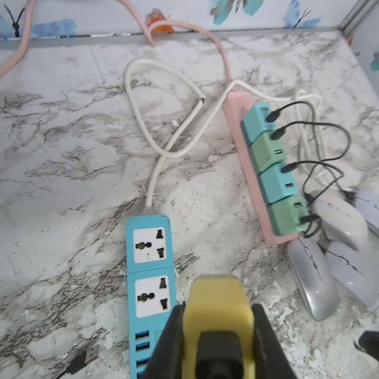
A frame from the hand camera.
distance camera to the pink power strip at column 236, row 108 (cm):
33
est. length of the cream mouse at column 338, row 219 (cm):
10
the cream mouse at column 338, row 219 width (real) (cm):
6
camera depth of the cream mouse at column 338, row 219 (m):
0.34
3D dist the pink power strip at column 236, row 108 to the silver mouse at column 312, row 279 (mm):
258
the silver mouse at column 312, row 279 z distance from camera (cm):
30
